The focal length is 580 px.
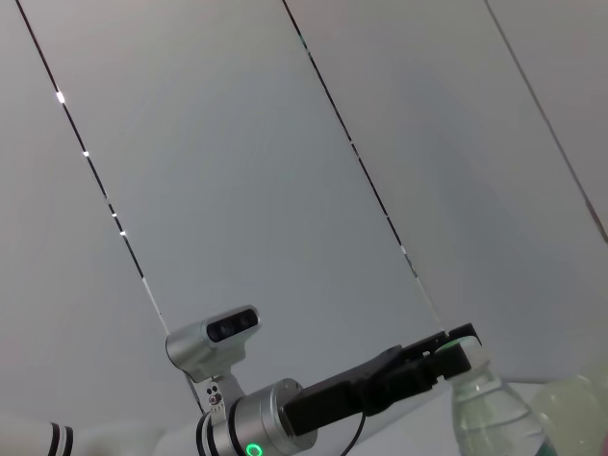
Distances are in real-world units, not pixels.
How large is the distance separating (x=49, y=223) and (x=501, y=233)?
2.058ft

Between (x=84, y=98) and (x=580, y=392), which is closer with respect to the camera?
(x=580, y=392)

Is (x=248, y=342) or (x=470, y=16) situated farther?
(x=248, y=342)

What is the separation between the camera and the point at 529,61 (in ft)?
2.023

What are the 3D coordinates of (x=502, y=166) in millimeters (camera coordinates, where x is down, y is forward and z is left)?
(-75, 712, -242)

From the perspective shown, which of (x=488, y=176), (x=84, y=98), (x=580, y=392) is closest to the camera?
(x=580, y=392)

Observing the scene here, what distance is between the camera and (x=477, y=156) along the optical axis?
2.449 feet

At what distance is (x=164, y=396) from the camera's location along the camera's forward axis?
842mm

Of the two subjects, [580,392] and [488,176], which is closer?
[580,392]

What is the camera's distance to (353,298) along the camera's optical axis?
3.132 ft

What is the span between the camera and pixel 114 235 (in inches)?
34.12

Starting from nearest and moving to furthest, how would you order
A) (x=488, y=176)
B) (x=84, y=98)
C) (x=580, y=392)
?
1. (x=580, y=392)
2. (x=488, y=176)
3. (x=84, y=98)

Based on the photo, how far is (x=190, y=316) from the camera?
875 mm

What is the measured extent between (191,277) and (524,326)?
48.2 cm

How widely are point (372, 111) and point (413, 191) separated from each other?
0.468 ft

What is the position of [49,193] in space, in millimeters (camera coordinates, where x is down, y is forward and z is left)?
(-49, 852, 367)

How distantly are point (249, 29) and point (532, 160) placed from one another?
0.547 metres

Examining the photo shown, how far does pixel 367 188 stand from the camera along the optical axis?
1.001 metres

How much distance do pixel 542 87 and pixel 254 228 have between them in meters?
0.480

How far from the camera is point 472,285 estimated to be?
86.2 centimetres

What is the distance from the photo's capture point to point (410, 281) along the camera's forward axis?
0.988 m

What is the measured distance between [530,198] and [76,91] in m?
0.668

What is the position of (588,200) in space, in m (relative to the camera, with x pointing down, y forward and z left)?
(-0.029, 0.620, -0.301)
